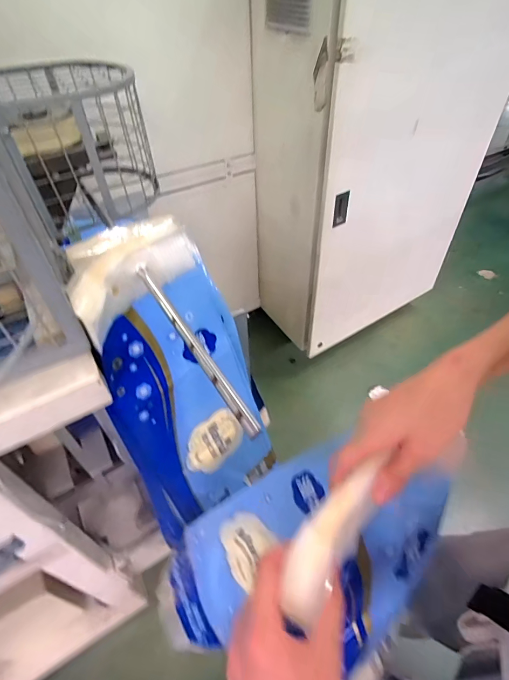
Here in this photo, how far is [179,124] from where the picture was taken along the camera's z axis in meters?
1.214

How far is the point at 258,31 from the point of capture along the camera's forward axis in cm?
99.5

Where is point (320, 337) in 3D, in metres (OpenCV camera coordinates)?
(0.301, -0.018, 1.639)

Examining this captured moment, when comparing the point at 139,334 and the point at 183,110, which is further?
the point at 183,110

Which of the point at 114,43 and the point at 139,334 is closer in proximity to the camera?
the point at 139,334

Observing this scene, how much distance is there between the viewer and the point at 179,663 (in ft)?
3.651

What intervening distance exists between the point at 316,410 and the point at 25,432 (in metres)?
1.358

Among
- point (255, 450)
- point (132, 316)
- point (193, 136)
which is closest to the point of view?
point (132, 316)

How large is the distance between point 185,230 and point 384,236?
4.153 ft

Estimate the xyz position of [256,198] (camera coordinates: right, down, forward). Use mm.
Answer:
(14, -583, 1464)

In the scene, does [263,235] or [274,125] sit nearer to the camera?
[274,125]

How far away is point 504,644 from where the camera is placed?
0.361m

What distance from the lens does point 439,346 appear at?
1.765 m

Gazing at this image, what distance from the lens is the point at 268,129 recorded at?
113.2 centimetres

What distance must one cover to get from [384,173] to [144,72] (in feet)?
3.215

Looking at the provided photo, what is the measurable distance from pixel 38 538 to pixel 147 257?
0.471 meters

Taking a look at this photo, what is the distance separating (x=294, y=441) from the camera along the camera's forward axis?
5.352 feet

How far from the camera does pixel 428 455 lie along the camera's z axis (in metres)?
0.288

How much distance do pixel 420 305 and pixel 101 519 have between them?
1.656 meters

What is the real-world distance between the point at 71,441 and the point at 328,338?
115.2 centimetres

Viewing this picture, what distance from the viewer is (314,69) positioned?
91.3 cm

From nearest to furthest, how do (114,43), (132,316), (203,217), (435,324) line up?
(132,316) < (114,43) < (203,217) < (435,324)

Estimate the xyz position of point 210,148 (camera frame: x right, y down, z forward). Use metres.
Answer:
(-0.159, -0.713, 1.320)
